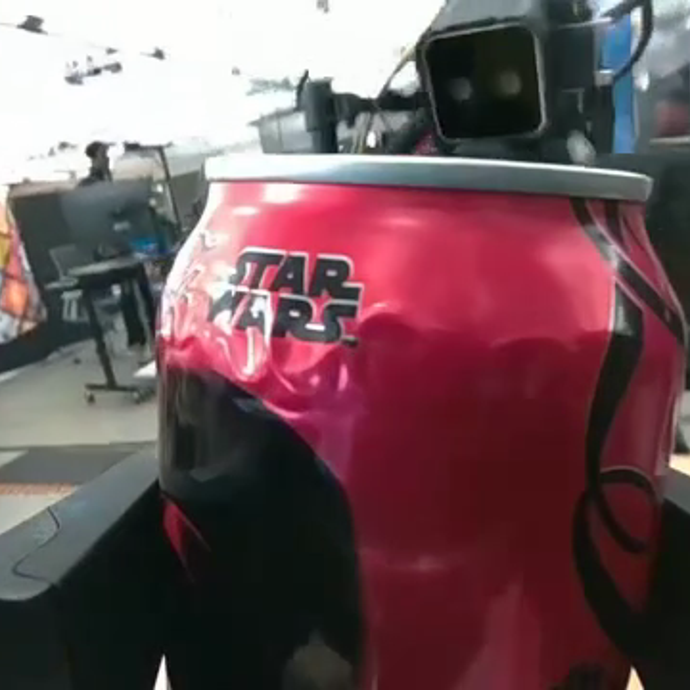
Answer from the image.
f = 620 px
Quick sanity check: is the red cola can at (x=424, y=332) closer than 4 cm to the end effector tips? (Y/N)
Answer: N
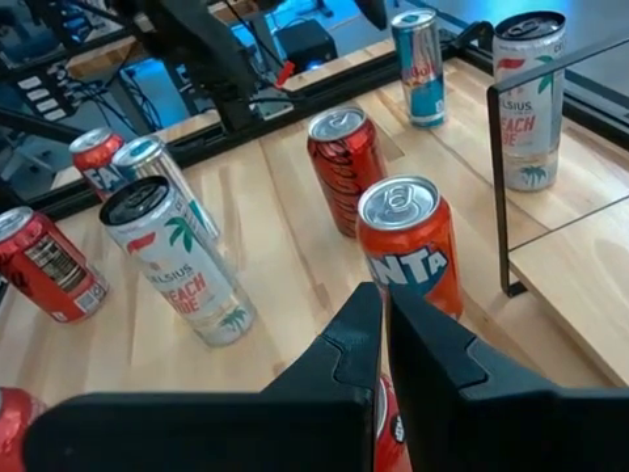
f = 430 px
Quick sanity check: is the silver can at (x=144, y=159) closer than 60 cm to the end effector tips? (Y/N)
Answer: Y
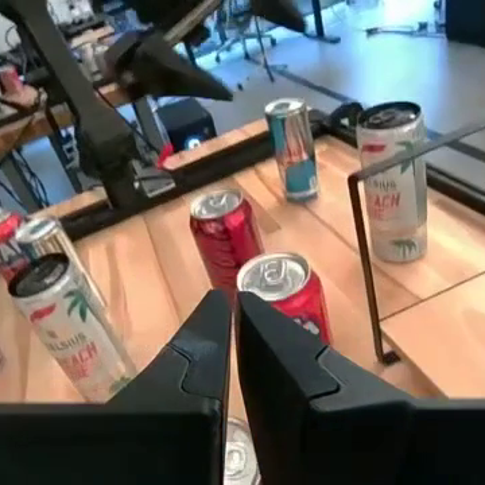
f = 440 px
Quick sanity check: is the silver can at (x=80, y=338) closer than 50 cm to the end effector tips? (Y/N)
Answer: Y
